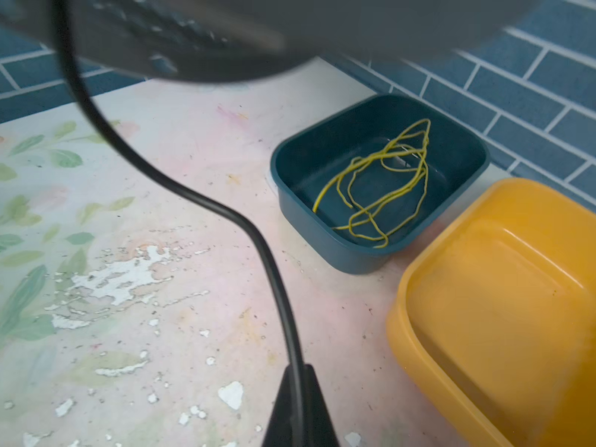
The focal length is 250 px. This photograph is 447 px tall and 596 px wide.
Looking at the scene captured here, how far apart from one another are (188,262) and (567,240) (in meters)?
0.403

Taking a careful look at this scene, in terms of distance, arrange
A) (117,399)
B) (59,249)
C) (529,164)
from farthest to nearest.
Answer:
(529,164) → (59,249) → (117,399)

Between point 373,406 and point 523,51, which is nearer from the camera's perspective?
point 373,406

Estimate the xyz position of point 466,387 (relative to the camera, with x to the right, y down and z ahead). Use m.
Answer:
(0.144, 0.132, 0.212)

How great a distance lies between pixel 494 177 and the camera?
0.373 metres

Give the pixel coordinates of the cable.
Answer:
[272, 271]

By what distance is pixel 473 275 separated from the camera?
0.274 meters

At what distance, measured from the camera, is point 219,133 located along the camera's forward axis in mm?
387

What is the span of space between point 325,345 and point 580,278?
28.5 centimetres

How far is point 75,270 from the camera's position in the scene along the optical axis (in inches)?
9.81

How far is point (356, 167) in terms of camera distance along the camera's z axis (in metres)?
0.356

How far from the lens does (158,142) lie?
0.366 meters

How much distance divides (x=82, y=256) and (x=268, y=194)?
0.688ft

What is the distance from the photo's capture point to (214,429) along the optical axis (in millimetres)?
186

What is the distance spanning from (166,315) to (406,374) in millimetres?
223

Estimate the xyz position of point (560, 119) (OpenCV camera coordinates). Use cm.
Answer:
(34.8, -13.1, 34.4)

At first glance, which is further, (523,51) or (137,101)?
(137,101)

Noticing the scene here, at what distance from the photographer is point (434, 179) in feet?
1.153
